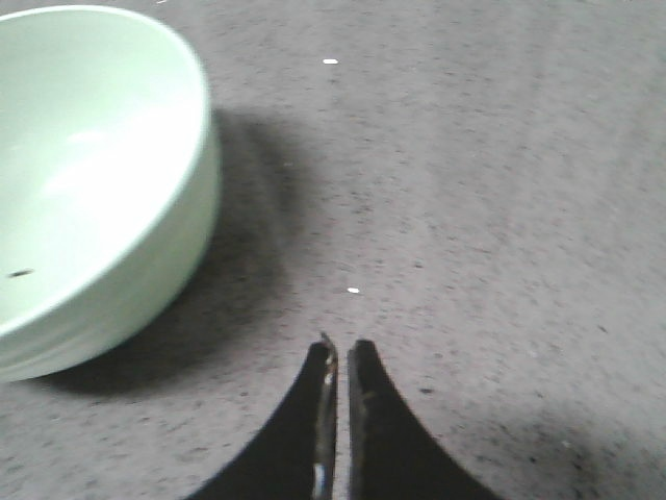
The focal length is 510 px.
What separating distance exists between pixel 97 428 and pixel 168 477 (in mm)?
44

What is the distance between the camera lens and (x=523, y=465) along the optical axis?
0.692 ft

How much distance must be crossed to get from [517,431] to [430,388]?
40 mm

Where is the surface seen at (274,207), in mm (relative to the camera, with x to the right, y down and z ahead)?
(-38, -19, 305)

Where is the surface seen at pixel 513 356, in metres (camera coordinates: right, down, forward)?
(0.082, 0.054, 0.237)

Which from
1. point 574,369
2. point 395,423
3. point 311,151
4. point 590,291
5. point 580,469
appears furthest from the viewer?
point 311,151

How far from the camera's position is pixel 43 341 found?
18.0 centimetres

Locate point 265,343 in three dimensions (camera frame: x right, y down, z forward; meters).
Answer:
(-0.036, 0.052, 0.255)

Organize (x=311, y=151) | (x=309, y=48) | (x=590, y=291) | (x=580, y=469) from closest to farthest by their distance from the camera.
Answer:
1. (x=580, y=469)
2. (x=590, y=291)
3. (x=311, y=151)
4. (x=309, y=48)

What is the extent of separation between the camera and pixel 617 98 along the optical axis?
0.32 metres

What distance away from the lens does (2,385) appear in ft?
0.84

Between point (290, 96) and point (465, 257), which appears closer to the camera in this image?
point (465, 257)

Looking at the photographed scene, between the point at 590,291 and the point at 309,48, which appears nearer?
the point at 590,291

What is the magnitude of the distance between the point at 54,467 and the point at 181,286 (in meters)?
0.10

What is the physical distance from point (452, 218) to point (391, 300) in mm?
62

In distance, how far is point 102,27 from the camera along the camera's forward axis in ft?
0.89

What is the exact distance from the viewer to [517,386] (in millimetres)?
229

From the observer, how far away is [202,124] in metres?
0.20

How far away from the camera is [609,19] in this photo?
371 millimetres

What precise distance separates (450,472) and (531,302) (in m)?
0.20

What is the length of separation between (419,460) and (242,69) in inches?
14.31

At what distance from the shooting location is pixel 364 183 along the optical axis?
1.010 feet

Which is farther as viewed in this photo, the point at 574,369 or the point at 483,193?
the point at 483,193
